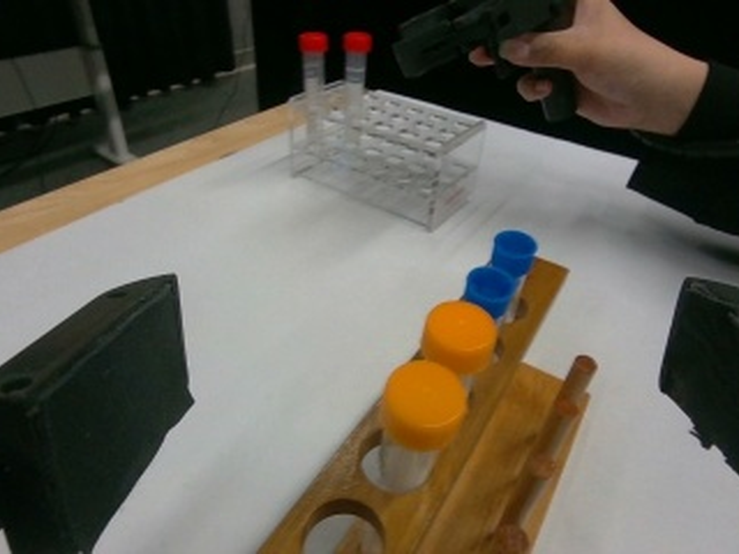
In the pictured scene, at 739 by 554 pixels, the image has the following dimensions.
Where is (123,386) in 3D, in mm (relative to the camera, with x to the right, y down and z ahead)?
(-35, 16, 72)

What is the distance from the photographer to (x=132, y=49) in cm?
220.6

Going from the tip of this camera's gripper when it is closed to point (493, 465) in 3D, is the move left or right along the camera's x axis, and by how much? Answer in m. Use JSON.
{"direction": "right", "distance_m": 0.047}

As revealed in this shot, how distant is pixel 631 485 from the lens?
0.804ft

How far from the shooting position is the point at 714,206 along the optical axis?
37.3 centimetres

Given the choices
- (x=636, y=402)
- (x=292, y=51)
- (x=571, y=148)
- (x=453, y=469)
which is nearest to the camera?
(x=453, y=469)

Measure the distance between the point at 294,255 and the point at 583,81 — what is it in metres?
0.25

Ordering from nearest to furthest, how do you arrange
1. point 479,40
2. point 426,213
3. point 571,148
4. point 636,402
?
point 636,402 → point 479,40 → point 426,213 → point 571,148

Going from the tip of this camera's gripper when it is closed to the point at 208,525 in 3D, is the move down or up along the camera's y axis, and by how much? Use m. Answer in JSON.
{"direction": "down", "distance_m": 0.102}

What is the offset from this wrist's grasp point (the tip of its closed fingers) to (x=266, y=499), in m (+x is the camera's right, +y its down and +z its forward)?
(-0.059, 0.095, 0.118)

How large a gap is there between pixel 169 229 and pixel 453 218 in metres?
0.24

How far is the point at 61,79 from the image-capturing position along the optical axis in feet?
5.23

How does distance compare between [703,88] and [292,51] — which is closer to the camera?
[703,88]

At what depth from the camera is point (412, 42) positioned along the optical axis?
1.105ft

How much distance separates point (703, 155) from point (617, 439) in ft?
0.74

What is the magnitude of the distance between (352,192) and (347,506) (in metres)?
0.34

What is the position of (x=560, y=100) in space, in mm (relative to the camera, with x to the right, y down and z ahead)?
(145, -135, 379)

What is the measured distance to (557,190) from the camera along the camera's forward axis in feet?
1.60

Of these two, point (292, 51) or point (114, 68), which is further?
point (114, 68)

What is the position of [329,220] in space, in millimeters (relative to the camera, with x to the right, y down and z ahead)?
(-34, -48, 423)

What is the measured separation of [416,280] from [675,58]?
23.6cm

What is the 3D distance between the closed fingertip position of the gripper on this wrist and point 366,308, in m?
0.23

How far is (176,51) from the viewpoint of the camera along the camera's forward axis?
2.38m

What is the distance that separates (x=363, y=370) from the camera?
0.971 feet

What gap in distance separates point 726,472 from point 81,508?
0.30 meters

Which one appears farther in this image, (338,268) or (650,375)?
(338,268)

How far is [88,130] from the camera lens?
2033 millimetres
